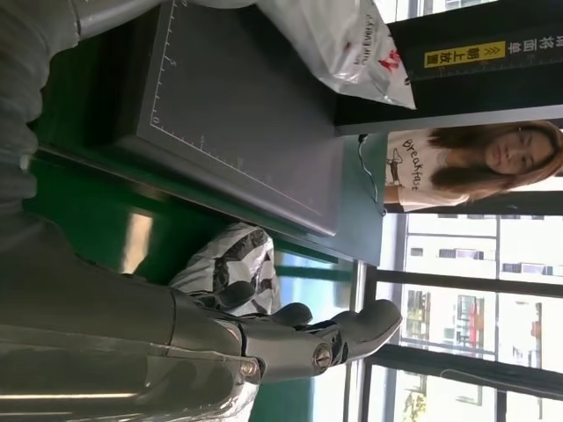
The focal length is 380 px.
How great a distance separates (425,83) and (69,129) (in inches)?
16.50

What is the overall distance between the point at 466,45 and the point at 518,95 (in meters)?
0.097

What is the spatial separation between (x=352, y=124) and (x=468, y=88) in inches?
5.96

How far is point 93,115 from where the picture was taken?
0.839 ft

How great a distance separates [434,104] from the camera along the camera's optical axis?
0.476 meters

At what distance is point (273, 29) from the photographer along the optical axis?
0.386 m

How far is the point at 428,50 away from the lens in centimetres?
49.6

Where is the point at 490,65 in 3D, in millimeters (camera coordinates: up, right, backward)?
(179, 256, -453)

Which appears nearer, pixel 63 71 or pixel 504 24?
pixel 63 71

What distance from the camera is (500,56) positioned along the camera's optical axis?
1.476ft

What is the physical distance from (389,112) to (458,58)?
107 mm

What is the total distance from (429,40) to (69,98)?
1.463 ft

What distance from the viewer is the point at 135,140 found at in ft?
0.822

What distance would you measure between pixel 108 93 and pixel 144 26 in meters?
0.052

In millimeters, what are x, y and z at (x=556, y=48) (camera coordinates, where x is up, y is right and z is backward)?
(188, 318, -423)

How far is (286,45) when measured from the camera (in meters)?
0.409

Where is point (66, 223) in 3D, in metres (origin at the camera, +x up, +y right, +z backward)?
(-0.010, -0.172, -0.309)

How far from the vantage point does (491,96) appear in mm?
445

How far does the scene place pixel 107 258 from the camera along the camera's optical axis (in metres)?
0.344
